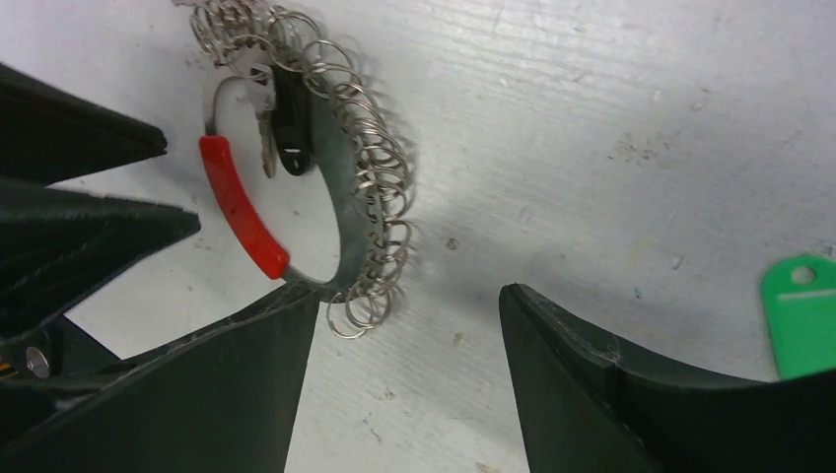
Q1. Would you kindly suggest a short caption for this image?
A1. Gripper above a ringed metal tool and key

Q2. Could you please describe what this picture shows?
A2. Dark gripper fingers reach over a scuffed, pale surface on which lie a curved metal tool with wire rings along its edge and a red section, a key, a small black object, and a partly visible green plastic item with a hole in it.

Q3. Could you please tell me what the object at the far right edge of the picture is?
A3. A green plastic tag-like piece with a hole

Q4. Looking at the gripper, is the point at x=801, y=313 off to its left or its right? Answer in a sentence.
A4. For alignment with the point at x=801, y=313, the direction of travel is right.

